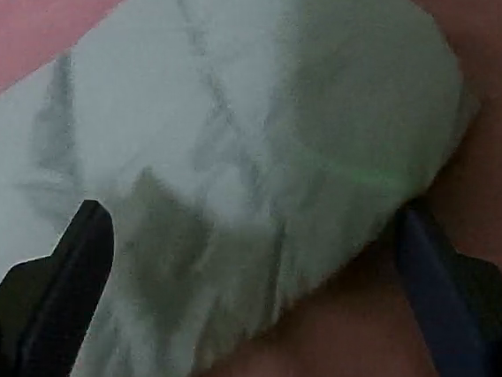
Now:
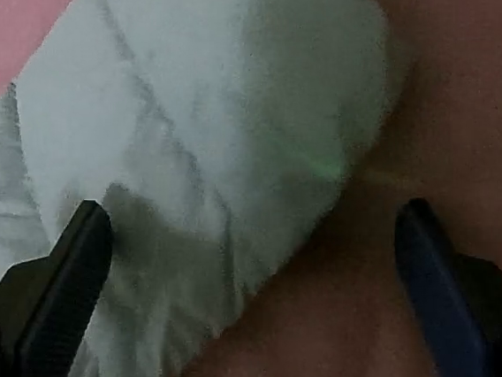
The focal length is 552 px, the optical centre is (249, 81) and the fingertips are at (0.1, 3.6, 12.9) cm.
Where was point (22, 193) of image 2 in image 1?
[68, 167]
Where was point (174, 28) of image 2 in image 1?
[252, 34]
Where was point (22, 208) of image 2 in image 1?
[67, 182]
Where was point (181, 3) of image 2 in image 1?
[262, 10]
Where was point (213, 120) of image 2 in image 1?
[281, 131]
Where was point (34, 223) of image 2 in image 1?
[75, 196]
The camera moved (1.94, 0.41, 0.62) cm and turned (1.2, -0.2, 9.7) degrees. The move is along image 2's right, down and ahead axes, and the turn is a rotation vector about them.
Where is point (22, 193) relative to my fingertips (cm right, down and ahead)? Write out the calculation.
Match in image 1: (68, 167)
Lens distortion: too large to triangulate
Depth ≈ 15.4 cm
Right of the camera ≈ -6.9 cm
Down from the camera ≈ 3.4 cm
Offset = (right, down, depth) - fingertips = (-6.9, 3.4, 15.4) - (0.1, 3.6, 12.9) = (-7.0, -0.2, 2.5) cm
Between the fingers? no
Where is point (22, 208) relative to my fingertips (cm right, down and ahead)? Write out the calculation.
Match in image 1: (67, 182)
Lens distortion: too large to triangulate
Depth ≈ 15.2 cm
Right of the camera ≈ -6.8 cm
Down from the camera ≈ 3.8 cm
Offset = (right, down, depth) - fingertips = (-6.8, 3.8, 15.2) - (0.1, 3.6, 12.9) = (-6.9, 0.2, 2.3) cm
Between the fingers? no
